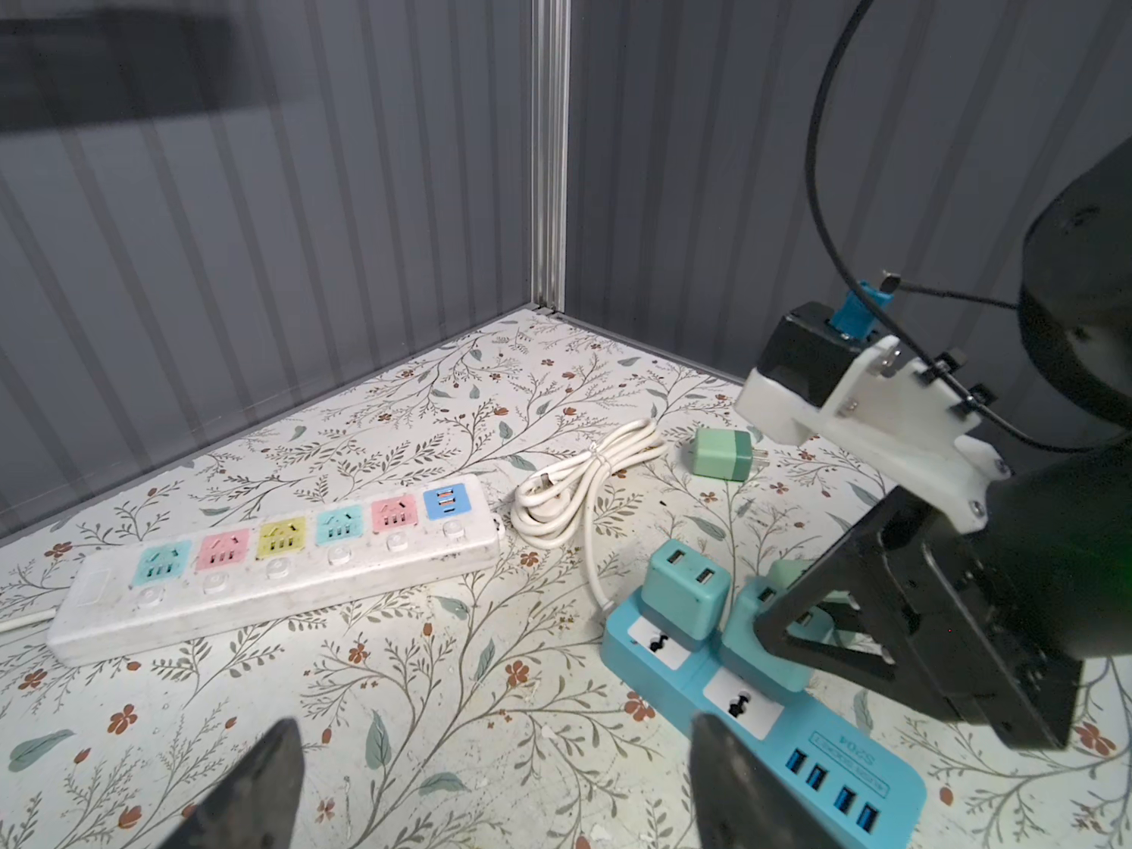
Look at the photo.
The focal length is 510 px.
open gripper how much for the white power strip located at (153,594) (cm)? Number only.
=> 7.3
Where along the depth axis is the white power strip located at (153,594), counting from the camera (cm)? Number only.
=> 34.6
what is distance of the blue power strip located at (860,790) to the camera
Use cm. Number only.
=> 23.7
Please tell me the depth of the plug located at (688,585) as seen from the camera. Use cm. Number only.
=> 27.4
